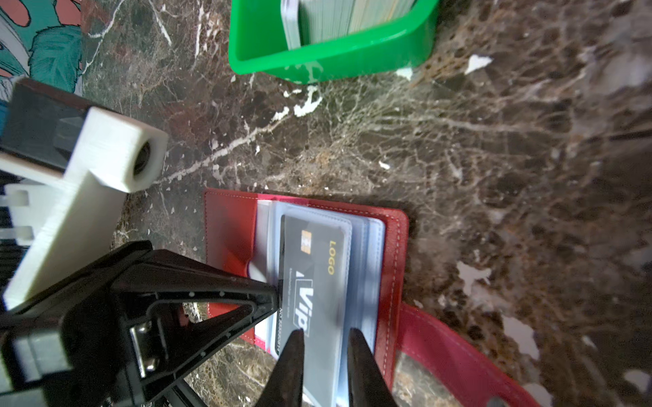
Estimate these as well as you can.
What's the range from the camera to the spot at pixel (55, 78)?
From the lens, the spot at pixel (55, 78) is about 43.3 centimetres away.
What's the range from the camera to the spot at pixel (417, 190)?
From the lens, the spot at pixel (417, 190) is about 10.4 centimetres away.
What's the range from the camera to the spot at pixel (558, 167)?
From the lens, the spot at pixel (558, 167) is about 7.9 centimetres away.
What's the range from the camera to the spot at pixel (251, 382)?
From the lens, the spot at pixel (251, 382) is about 17.7 centimetres away.
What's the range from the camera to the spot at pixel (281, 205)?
From the lens, the spot at pixel (281, 205) is about 14.0 centimetres away.
